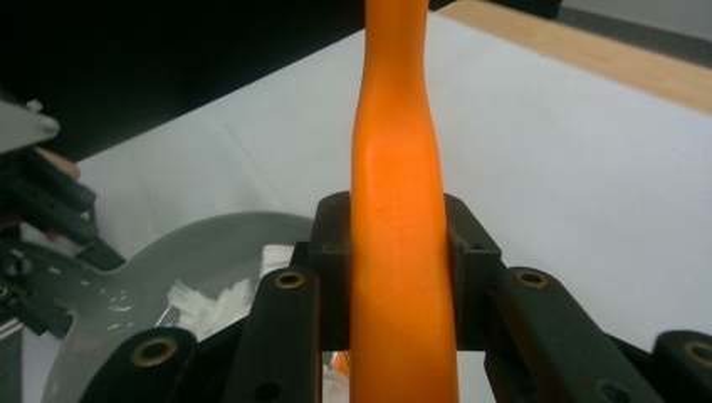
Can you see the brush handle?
Yes.
